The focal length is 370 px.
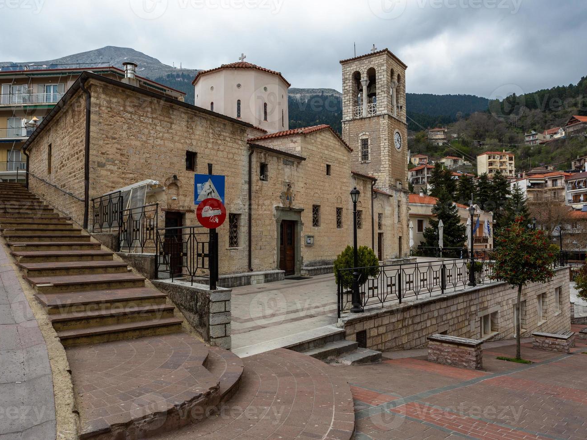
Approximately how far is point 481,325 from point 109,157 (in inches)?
532

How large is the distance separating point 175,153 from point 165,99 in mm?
1671

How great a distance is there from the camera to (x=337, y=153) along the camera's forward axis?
63.4ft

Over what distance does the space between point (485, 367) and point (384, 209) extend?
17086mm

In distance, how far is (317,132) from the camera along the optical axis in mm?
17781

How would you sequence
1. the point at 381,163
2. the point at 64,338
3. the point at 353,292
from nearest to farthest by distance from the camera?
the point at 64,338
the point at 353,292
the point at 381,163

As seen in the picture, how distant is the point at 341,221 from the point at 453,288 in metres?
8.17

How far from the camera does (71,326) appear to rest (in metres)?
5.17

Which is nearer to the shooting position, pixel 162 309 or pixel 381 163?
pixel 162 309

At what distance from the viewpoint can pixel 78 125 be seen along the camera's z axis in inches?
429

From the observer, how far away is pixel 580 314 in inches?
1129

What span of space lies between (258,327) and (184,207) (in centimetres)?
630

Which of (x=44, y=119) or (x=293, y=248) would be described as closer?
(x=44, y=119)

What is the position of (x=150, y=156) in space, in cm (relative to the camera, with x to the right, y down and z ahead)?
(-440, -195, 1158)

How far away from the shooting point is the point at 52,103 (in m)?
34.4

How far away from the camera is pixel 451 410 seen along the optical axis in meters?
4.71

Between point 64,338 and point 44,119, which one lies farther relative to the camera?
point 44,119

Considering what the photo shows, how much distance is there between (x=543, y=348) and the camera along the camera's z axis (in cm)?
1286

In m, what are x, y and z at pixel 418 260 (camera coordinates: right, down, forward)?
(9.06, 2.91, 27.04)

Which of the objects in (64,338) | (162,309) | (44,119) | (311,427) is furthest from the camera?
(44,119)

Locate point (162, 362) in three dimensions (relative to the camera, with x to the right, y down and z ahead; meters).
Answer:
(-1.57, 1.71, 4.51)

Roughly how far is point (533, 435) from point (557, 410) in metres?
1.61

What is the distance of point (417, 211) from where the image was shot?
3744cm
